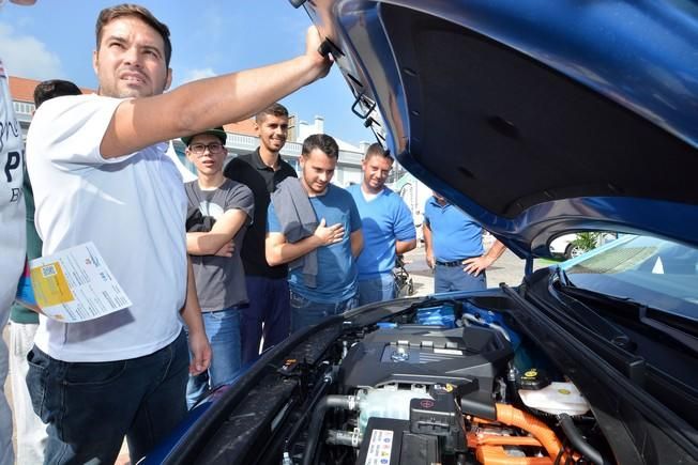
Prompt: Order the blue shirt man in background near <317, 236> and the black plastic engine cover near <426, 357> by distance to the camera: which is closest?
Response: The black plastic engine cover.

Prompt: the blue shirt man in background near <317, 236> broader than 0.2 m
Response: Yes.

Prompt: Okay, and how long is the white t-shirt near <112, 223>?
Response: 0.67 m.

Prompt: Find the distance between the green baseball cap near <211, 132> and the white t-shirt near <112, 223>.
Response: 0.92 m.

